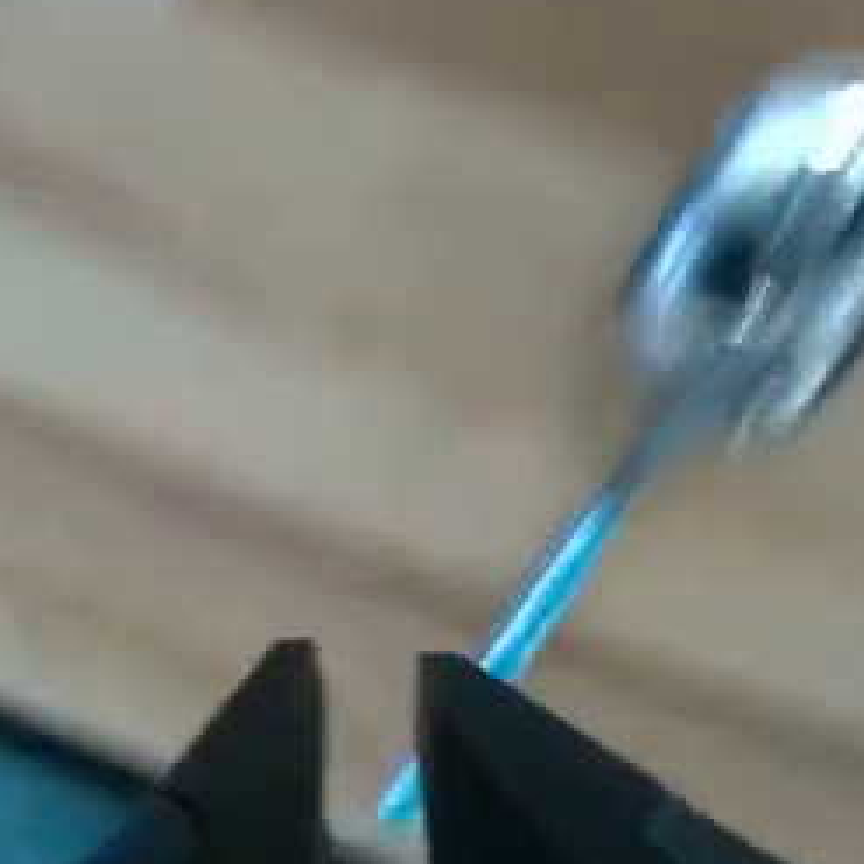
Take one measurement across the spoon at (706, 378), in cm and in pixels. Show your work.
Real size ≈ 3.2 cm
Edge pixels: (622, 326), (791, 432)
Size in pixels = sqrt((791 - 622)^2 + (432 - 326)^2) = 199 px
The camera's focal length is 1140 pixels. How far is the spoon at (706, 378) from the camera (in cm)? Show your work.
Depth = focal length * real size / size in pixels = 1140 * 3.2 / 199 = 18.3 cm
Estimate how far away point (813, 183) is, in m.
0.163
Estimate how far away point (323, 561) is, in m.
0.236
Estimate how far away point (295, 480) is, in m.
0.226
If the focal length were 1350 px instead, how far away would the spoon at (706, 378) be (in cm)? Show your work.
Depth = focal length * real size / size in pixels = 1350 * 3.2 / 199 = 21.7 cm
